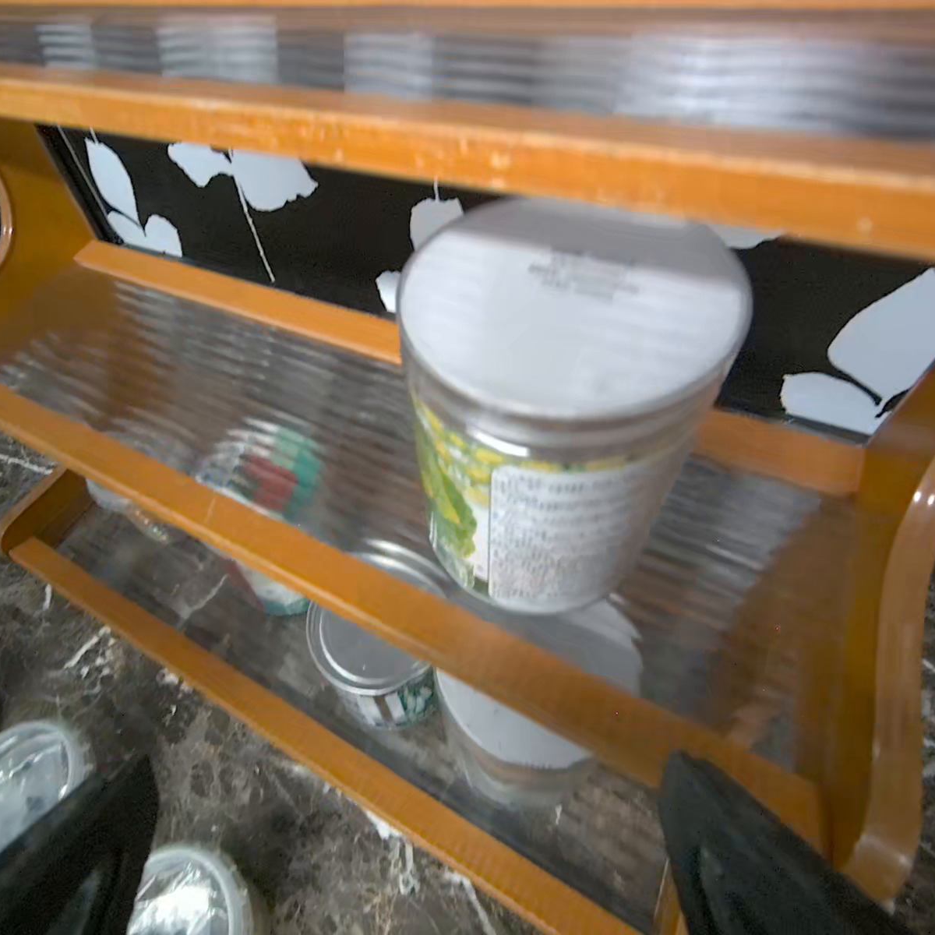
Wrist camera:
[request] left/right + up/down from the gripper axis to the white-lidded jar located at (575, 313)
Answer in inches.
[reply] right by 1.6, up by 2.6
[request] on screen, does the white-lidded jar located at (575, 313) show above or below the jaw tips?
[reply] above
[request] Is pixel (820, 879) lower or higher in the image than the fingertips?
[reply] lower
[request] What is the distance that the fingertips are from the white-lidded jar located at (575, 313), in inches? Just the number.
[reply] 4.0
